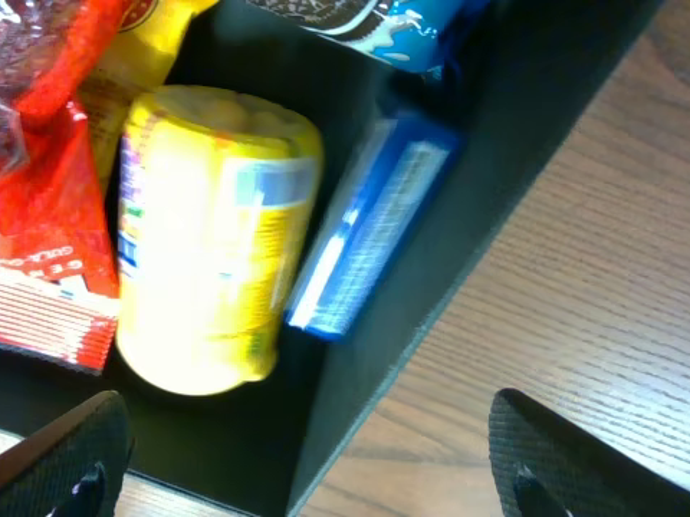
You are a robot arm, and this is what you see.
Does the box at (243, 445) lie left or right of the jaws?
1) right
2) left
2
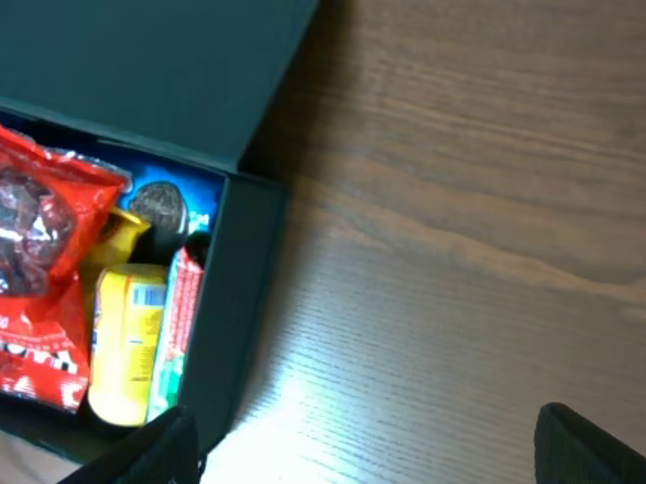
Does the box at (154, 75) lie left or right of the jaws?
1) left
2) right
1
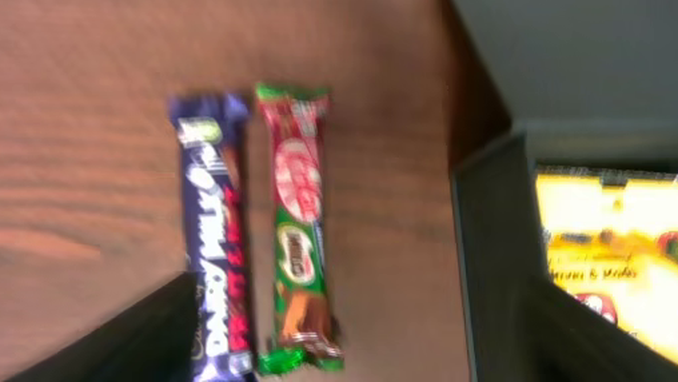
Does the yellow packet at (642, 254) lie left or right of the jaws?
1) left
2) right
2
